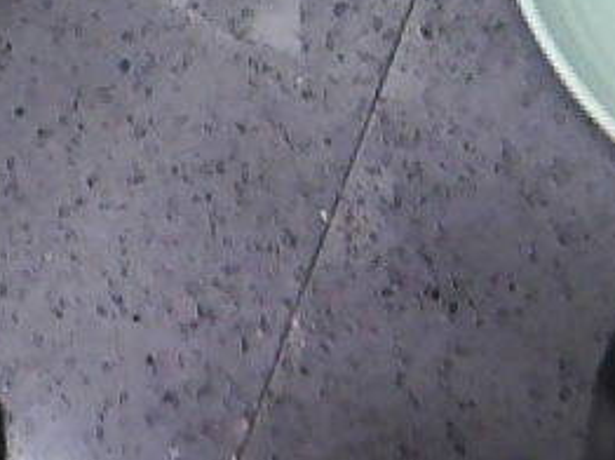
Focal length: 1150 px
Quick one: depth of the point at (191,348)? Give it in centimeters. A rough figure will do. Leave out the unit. 27
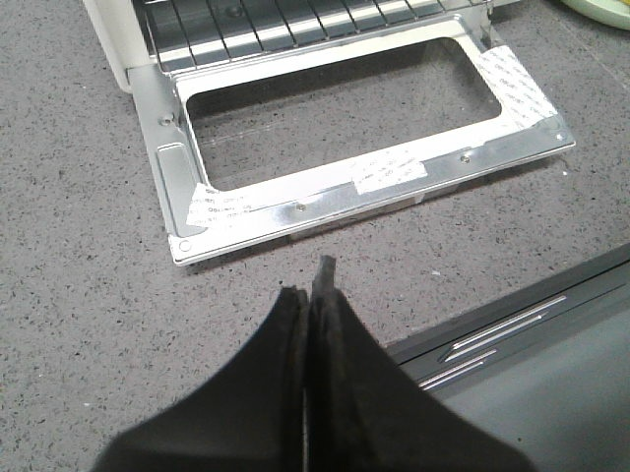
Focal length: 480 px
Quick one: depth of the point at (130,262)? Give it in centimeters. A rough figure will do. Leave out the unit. 32
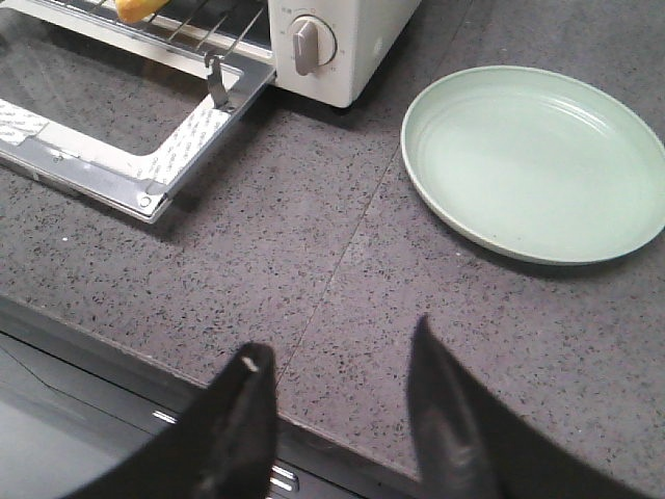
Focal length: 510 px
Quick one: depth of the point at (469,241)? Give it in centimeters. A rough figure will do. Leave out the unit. 36
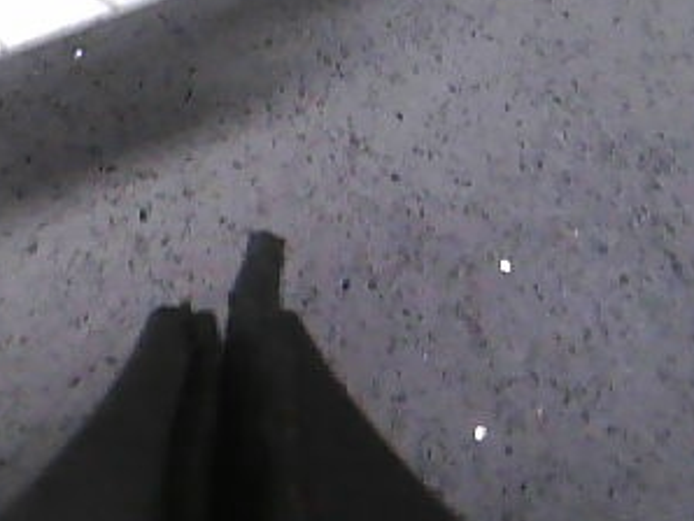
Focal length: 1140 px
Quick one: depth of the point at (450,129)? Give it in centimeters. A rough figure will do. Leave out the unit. 35
